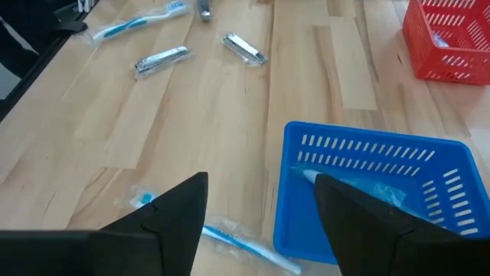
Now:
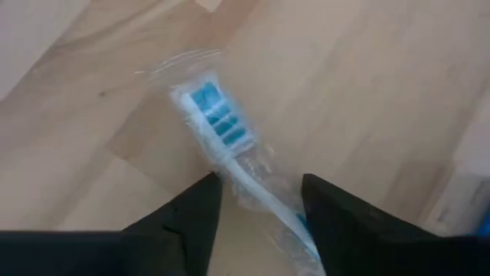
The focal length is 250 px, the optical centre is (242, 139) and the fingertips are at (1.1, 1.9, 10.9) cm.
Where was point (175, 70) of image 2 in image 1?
[129, 195]
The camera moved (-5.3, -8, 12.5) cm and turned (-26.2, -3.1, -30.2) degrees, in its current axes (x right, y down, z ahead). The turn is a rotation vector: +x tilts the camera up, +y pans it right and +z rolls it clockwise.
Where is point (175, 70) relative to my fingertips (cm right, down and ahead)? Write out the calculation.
Match in image 1: (129, 195)
Lens distortion: small
Without the rotation = (129, 195) rotated by (26.2, 3.1, 30.2) degrees = (156, 20)
Parallax in y = 20 - 70 = -50 px
Pixels from centre = 20 - 139 = -119 px
Depth = (focal length * move down - pixels from centre * move ahead) / parallax = (250 * (-8) - (-119) * 12.5) / (-50) = (-2000 - (-1487.5)) / (-50) = -512.5 / (-50) = 10.2 cm
Right of the camera = (x - centre x) * depth / focal length = (175 - 242) * 10.2 / 250 = -2.7 cm
Down from the camera = (y - centre y) * depth / focal length = (70 - 139) * 10.2 / 250 = -2.8 cm
Offset = (right, down, depth) - fingertips = (-2.7, -2.8, 10.2) - (1.1, 1.9, 10.9) = (-3.8, -4.7, -0.7) cm
Would closing now pinch that exact spot? no
